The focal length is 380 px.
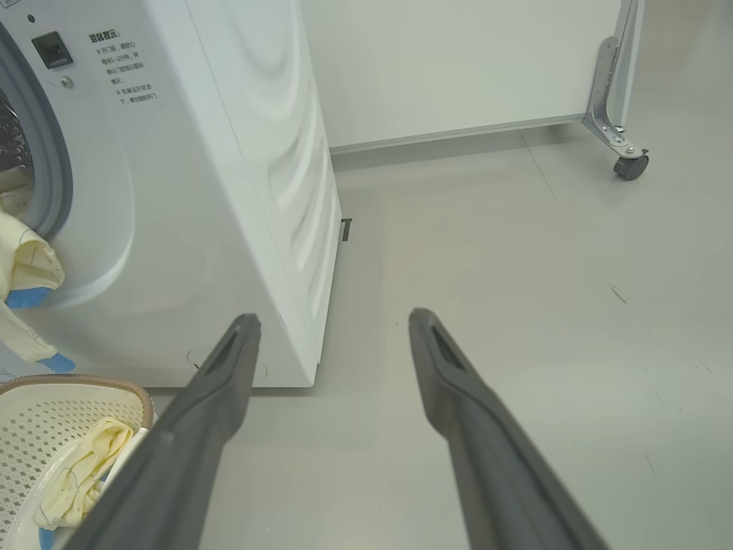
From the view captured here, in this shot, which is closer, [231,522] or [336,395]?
[231,522]

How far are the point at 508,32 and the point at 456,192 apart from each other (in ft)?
1.045

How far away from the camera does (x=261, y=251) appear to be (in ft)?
1.189

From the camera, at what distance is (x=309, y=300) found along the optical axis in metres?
0.518

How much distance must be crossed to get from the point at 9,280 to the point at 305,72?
1.496ft

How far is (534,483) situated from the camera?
0.209 ft

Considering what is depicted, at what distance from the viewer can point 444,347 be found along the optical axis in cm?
9.8

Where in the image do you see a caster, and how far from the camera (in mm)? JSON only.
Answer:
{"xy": [631, 164], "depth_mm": 765}

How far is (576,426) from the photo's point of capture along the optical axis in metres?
0.473

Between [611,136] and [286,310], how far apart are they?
78.4 cm

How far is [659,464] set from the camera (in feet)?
1.416

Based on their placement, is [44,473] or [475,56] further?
[475,56]

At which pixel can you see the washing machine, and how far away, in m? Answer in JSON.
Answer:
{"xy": [214, 192], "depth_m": 0.299}

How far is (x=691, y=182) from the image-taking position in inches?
29.72

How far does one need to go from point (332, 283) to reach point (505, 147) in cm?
56.1

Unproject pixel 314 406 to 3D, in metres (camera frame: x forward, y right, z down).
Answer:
(0.535, -0.073, 0.187)

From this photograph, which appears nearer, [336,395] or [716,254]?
[336,395]

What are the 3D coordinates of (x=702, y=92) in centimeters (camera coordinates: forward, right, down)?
(97.6, 84.5, -46.0)

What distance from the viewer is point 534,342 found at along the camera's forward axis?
1.837ft
